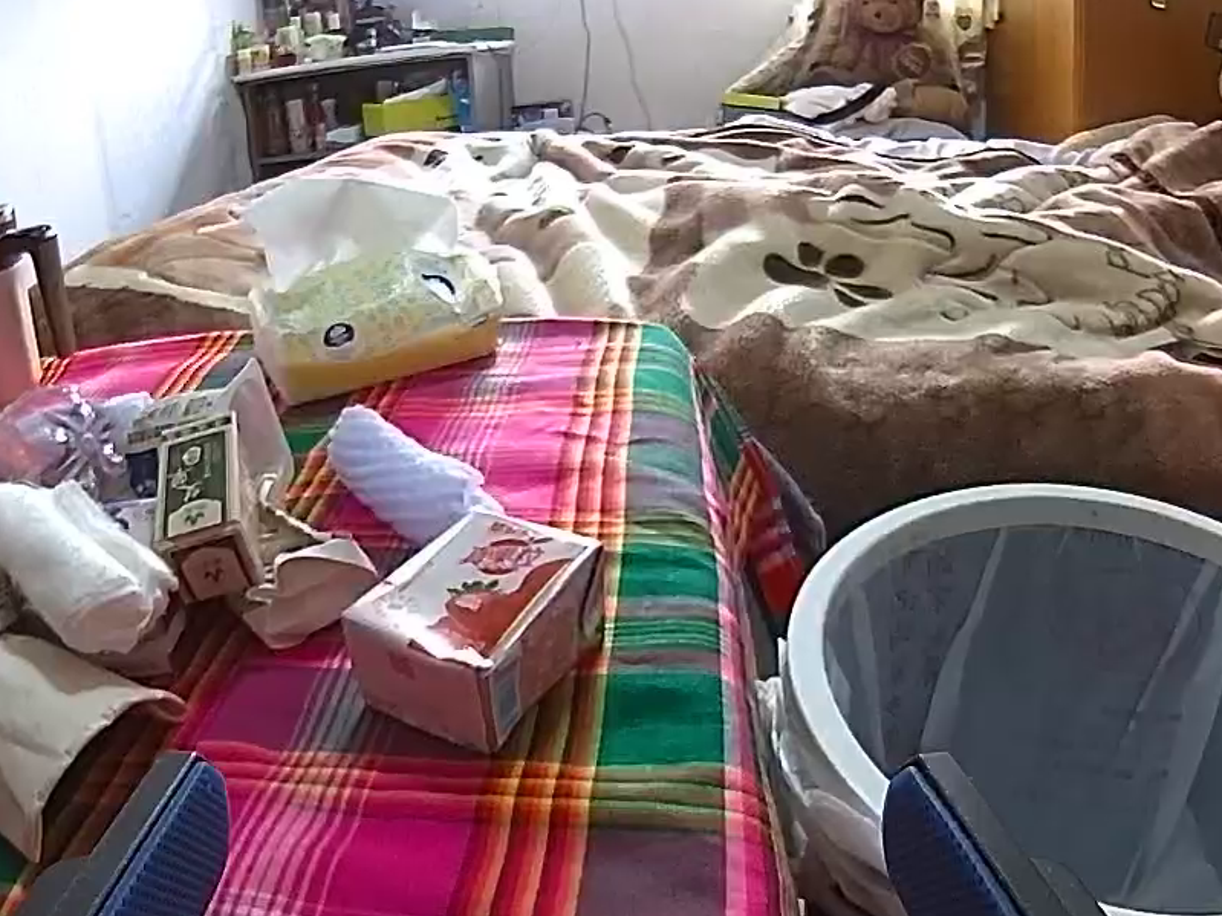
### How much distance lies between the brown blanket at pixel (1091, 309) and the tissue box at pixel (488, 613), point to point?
77.9 cm

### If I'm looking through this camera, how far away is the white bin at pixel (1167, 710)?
34.6 cm

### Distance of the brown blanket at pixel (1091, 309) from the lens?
78.2 cm

